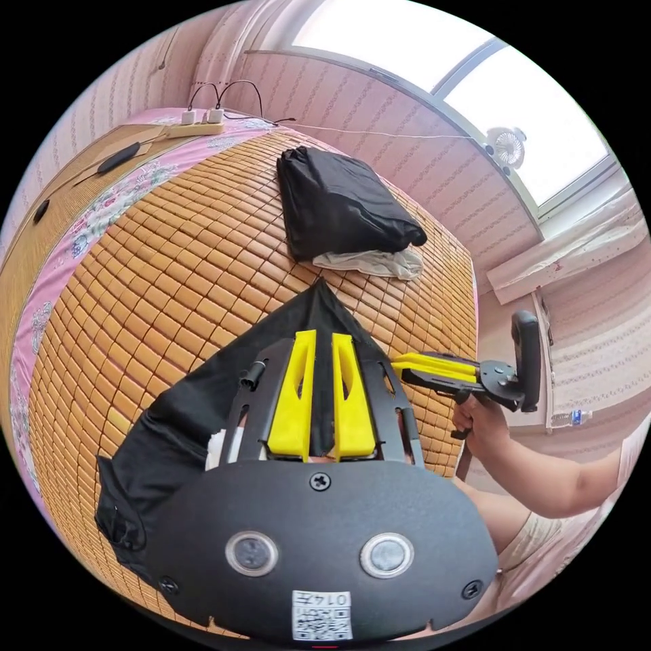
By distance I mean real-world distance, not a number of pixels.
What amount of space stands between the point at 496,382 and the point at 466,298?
1.515ft

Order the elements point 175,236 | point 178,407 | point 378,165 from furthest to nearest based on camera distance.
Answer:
point 378,165
point 175,236
point 178,407

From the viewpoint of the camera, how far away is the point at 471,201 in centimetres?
92.4

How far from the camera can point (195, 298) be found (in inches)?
10.24

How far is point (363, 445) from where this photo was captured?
0.061m

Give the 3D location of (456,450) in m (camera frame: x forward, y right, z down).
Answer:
(0.368, 0.330, 0.309)

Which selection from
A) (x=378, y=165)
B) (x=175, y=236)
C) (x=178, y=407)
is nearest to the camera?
(x=178, y=407)

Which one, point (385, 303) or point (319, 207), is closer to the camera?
point (319, 207)

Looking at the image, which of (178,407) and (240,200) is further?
(240,200)

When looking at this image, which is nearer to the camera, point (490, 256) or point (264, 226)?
point (264, 226)

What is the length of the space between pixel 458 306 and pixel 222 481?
2.206 ft

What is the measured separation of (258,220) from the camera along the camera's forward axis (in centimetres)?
34.1

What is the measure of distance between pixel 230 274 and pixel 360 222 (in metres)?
0.237

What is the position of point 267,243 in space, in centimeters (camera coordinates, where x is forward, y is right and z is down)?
(33.4, -11.6, -16.6)

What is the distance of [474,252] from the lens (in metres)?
1.244

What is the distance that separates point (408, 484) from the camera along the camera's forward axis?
4.3 cm

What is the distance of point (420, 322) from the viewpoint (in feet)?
1.393

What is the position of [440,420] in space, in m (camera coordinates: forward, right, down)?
(0.370, 0.261, 0.207)

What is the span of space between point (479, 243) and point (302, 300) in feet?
5.404

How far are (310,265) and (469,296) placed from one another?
0.604 meters

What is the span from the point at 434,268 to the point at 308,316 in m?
0.457

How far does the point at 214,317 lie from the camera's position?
26.6 centimetres

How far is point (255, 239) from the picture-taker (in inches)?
12.86
